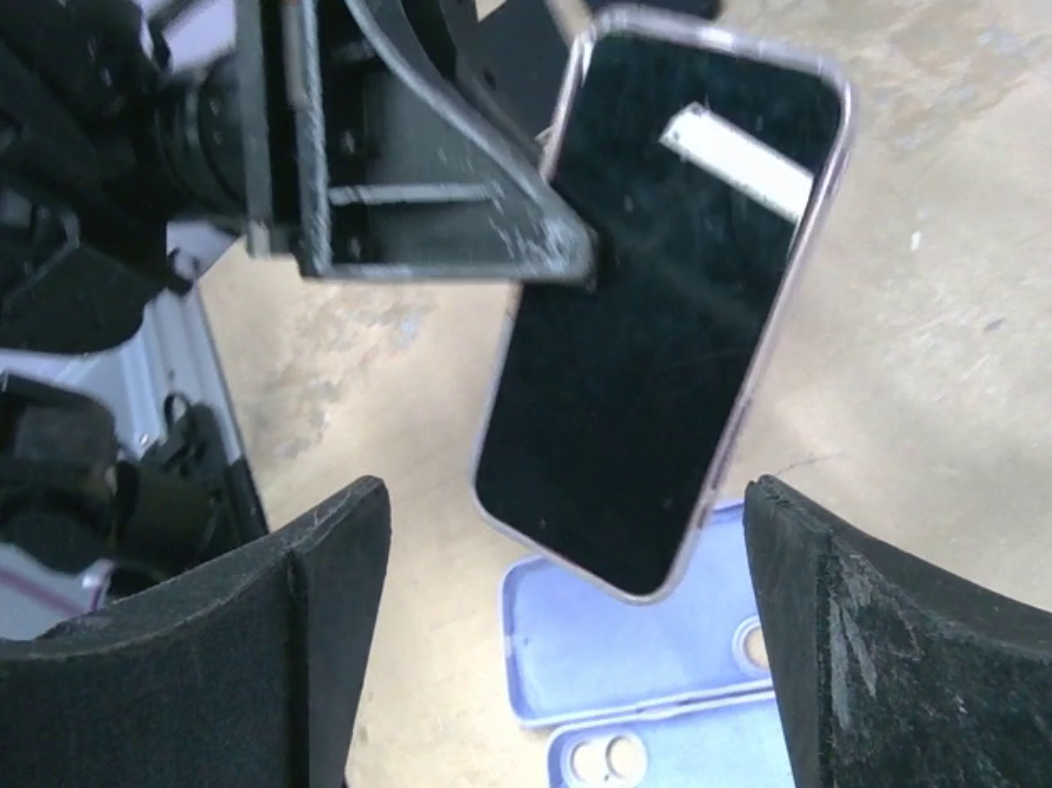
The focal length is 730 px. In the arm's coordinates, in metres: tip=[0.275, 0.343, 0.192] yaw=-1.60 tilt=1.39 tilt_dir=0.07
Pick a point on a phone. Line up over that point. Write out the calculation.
Phone: pixel (696, 147)
Where the gripper would land: (684, 564)
Error right in the picture ≈ 0.033 m
Error up in the picture ≈ 0.085 m
Picture right, in the arm's axes = (cos(yaw), sin(yaw)) = (cos(-1.60), sin(-1.60)) = (-0.029, -1.000)
Picture up, in the arm's axes = (-sin(yaw), cos(yaw)) = (1.000, -0.029)
Move = error right * picture right + error up * picture up = 0.033 * (-0.029, -1.000) + 0.085 * (1.000, -0.029) = (0.084, -0.035) m
Target = tip + move = (0.275, 0.343) + (0.084, -0.035) = (0.359, 0.308) m
Distance to move = sqrt(0.084^2 + (-0.035)^2) = 0.091 m
Lined up before the move (within 0.02 m)? 0.091 >= 0.02, so no
